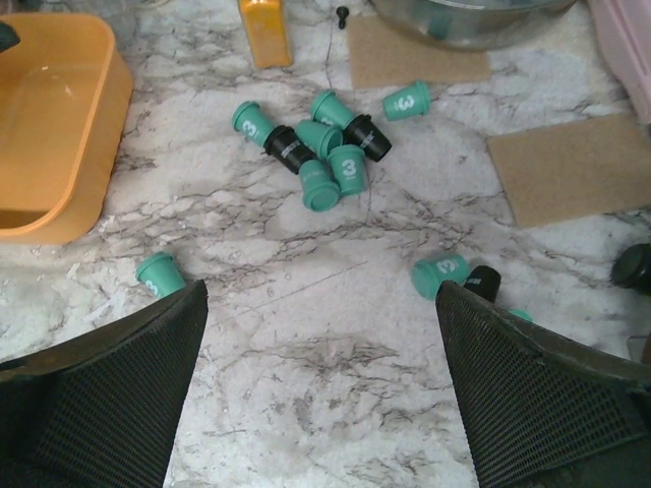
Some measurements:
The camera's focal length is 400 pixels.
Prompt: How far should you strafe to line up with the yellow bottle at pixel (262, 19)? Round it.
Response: 6 cm to the left

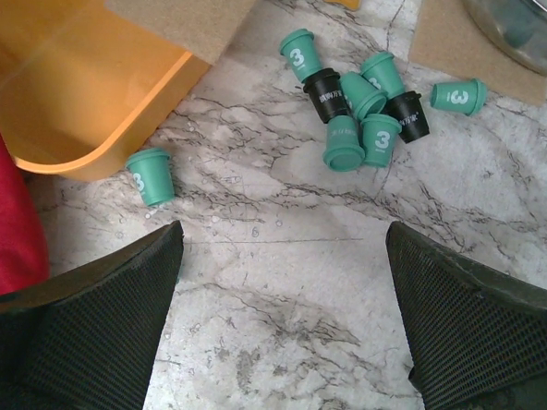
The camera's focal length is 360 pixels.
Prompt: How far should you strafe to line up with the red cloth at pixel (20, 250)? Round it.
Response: 18 cm to the left

